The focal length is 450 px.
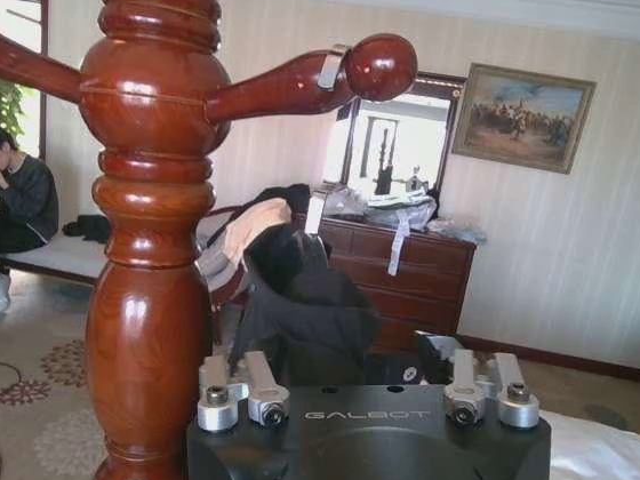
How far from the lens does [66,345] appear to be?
2.595m

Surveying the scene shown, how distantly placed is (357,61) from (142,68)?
120 millimetres

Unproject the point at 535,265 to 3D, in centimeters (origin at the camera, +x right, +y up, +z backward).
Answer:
(157.3, -18.7, -324.1)

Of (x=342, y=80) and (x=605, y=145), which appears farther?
(x=605, y=145)

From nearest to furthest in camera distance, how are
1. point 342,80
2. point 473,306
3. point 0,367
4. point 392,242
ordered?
point 342,80, point 0,367, point 392,242, point 473,306

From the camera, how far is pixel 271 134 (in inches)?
131.85

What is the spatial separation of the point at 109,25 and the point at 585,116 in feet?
11.230

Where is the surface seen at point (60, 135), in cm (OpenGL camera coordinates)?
(-207.7, 83.7, -362.1)

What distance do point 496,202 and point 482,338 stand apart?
104.1 centimetres

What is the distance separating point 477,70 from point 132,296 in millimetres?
3237

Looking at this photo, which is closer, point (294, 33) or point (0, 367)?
point (0, 367)

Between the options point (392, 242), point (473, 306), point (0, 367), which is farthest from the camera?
point (473, 306)

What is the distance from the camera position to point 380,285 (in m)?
2.928

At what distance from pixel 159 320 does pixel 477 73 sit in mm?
3230

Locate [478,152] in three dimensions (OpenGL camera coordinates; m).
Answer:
(1.114, 0.615, -3.141)

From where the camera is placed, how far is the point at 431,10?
3.030 m

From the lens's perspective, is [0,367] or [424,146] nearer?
[0,367]

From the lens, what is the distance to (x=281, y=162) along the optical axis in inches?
132.95

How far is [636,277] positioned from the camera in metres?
3.145

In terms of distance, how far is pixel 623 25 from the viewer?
286.7 centimetres

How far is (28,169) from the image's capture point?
9.537ft

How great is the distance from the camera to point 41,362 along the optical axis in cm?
239.1

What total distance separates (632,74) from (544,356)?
204.5 cm
